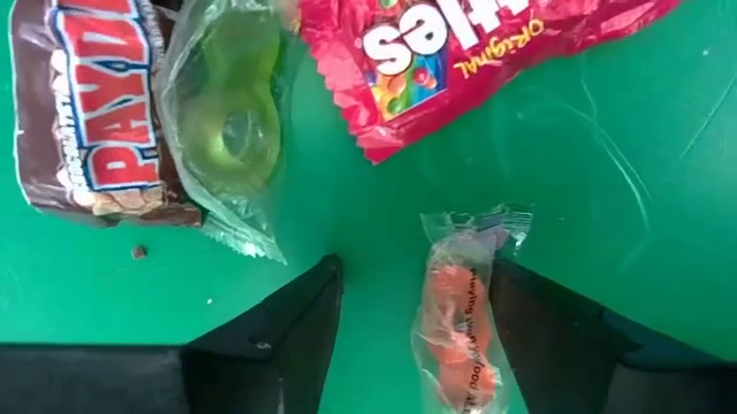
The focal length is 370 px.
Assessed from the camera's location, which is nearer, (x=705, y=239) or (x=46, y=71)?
(x=46, y=71)

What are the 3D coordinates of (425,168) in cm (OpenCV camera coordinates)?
(1.4, -1.1, 9.8)

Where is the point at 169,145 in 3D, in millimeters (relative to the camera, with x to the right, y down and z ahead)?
(-41, -13, 75)

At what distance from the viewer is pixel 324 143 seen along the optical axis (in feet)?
0.316

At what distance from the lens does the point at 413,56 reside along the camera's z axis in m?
0.085

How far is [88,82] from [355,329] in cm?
9.0

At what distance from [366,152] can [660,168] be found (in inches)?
2.95

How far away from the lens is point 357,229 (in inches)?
4.11

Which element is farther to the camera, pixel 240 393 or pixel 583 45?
pixel 583 45

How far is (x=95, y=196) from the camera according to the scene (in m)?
0.073

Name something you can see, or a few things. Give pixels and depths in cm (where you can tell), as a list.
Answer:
- green clear-wrapped sweet (230,115)
- red packet (462,41): 8.3 cm
- brown bar (85,109): 6.8 cm
- orange clear-wrapped sweet (462,334)

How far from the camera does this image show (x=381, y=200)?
0.332 feet

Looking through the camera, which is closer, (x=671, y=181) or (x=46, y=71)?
(x=46, y=71)

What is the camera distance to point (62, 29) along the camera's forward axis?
62 mm

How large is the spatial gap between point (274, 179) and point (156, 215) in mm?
29

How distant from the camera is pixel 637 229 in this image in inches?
3.94

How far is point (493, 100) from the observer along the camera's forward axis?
0.299ft

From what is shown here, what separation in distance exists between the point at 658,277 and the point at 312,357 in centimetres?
9.8
